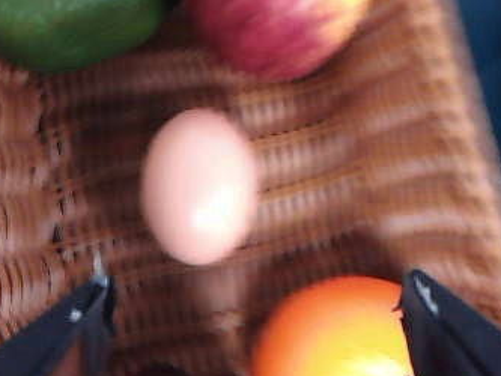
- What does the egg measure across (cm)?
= 4.4
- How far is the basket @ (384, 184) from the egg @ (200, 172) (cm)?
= 8.3
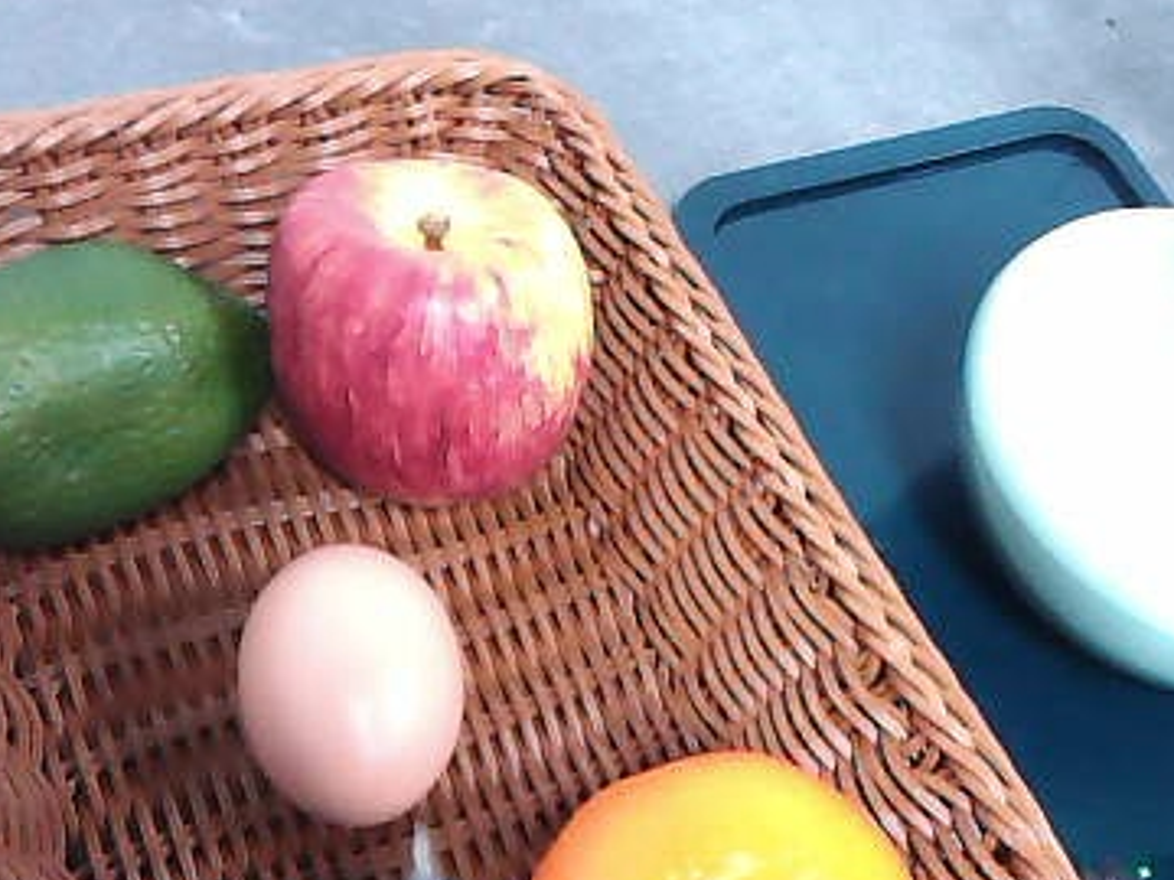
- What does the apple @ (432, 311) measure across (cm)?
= 6.7
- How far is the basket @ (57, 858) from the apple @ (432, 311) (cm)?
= 13.0
